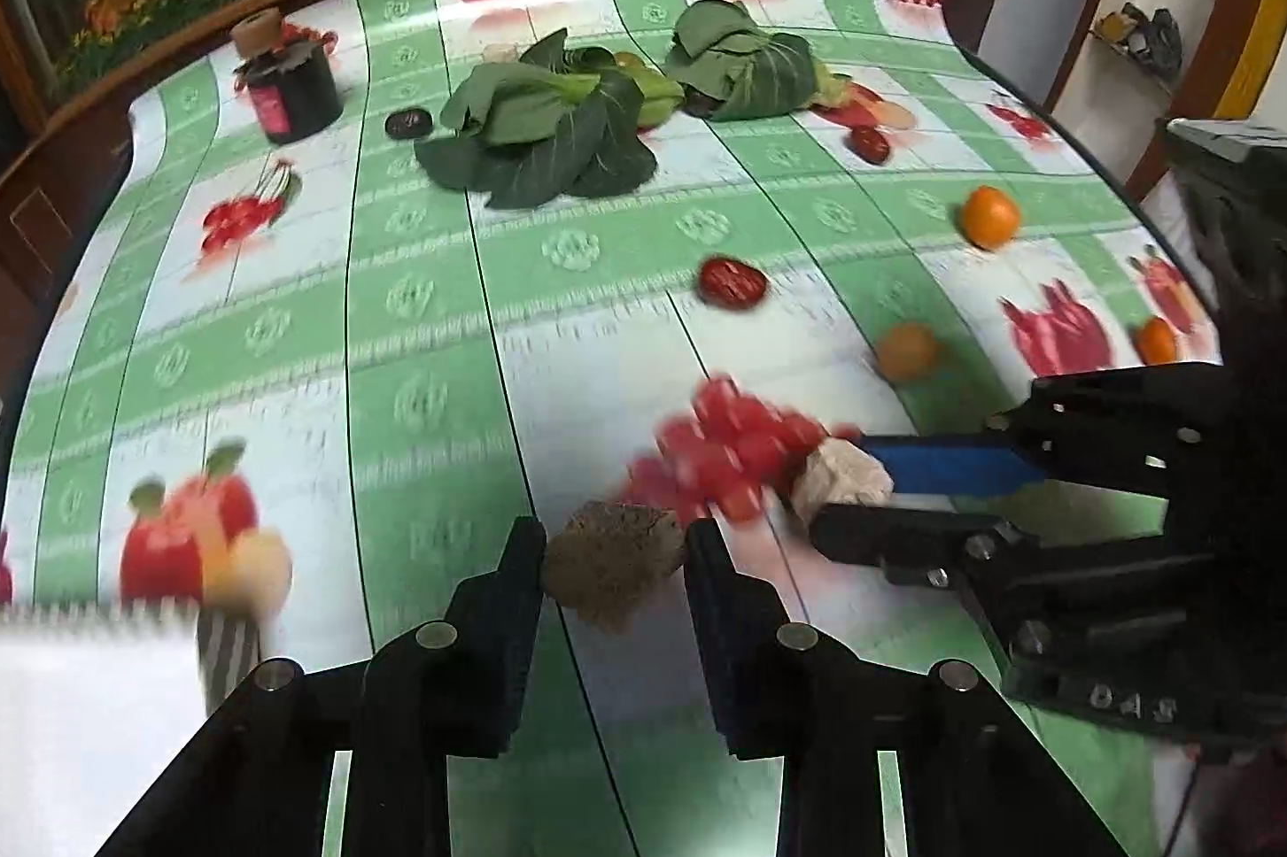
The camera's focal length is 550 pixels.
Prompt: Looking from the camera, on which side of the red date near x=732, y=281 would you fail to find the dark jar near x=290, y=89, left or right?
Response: right

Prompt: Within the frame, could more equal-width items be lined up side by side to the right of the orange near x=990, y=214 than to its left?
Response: no

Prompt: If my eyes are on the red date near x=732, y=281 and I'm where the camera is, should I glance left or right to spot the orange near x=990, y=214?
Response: right

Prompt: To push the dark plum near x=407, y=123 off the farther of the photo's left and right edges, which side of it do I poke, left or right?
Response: left

